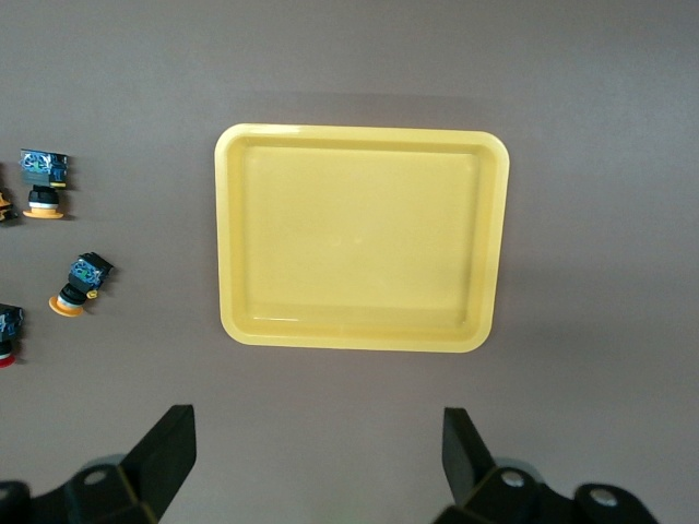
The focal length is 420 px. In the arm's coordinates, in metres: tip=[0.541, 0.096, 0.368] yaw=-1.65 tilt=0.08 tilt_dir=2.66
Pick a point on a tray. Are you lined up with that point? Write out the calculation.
Tray: pixel (360, 234)
Going straight down, the gripper lands at: (350, 254)
Gap right in the image ≈ 0.013 m
Gap up in the image ≈ 0.026 m
Image right, in the arm's axes = (cos(yaw), sin(yaw)) = (cos(-1.65), sin(-1.65)) = (-0.079, -0.997)
Image up, in the arm's axes = (-sin(yaw), cos(yaw)) = (0.997, -0.079)
Move = gap right × image right + gap up × image up = 0.013 × (-0.079, -0.997) + 0.026 × (0.997, -0.079) = (0.025, -0.015) m
Goal = tip + move = (0.541, 0.096) + (0.025, -0.015) = (0.566, 0.081) m
Distance to move = √(0.025² + (-0.015)²) = 0.029 m
Lined up (within 0.02 m)? 0.029 ≥ 0.02, so no
